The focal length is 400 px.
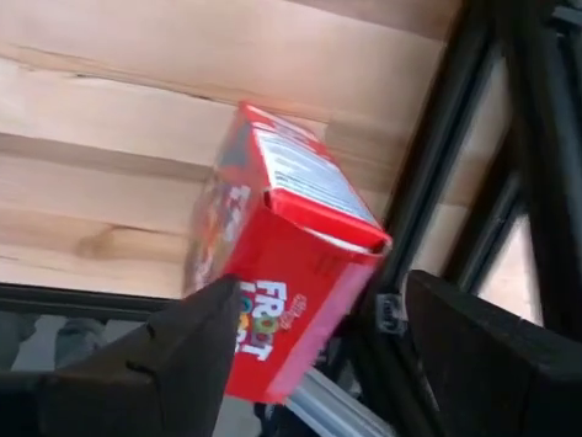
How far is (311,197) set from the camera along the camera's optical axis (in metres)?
0.115

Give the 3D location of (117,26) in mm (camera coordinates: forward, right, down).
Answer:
(185, -82, -90)

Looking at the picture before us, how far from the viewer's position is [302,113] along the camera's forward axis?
0.716 feet

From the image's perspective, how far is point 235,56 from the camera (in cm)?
19.9

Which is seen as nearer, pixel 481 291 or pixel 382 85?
pixel 382 85

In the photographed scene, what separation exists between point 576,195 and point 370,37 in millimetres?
122

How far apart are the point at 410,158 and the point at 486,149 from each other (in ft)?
0.152

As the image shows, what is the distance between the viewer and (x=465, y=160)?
24.0 cm

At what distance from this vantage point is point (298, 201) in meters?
0.109

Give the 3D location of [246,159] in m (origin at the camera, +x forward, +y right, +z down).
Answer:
(0.144, -0.016, -0.021)

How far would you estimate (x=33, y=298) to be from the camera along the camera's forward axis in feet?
0.803

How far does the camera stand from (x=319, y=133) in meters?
0.225

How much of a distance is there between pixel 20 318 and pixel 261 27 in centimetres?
23.0

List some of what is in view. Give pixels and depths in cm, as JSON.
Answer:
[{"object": "red cereal box", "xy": [287, 255], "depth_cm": 11.2}]

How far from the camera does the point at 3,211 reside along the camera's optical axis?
21.6cm

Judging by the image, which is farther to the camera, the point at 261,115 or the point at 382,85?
the point at 382,85

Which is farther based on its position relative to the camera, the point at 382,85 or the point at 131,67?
the point at 382,85

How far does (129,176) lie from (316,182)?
0.431 feet
